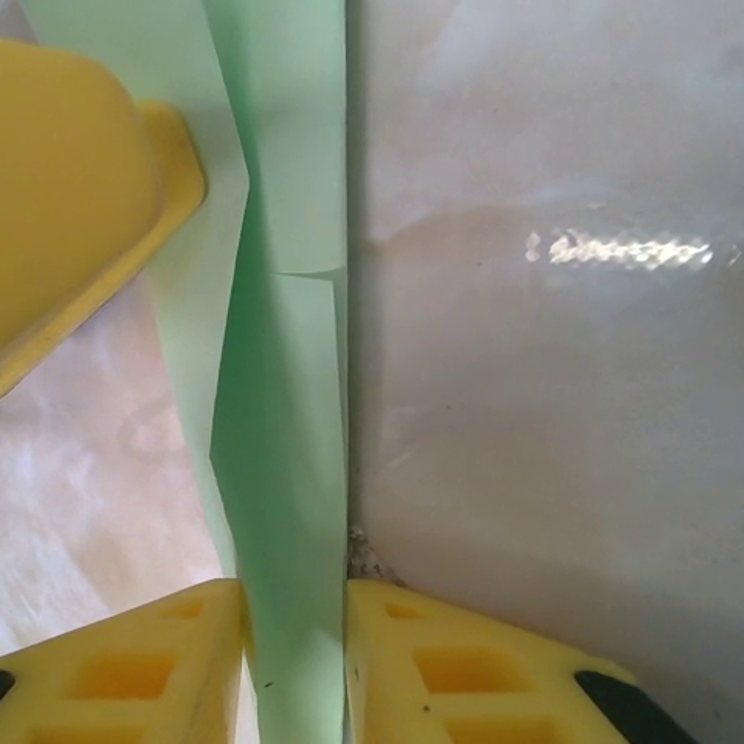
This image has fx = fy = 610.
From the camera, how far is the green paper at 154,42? 9.2 centimetres.
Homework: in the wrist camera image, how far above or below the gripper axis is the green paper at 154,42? Up: 7.8 centimetres.
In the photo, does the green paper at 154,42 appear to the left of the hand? Yes.
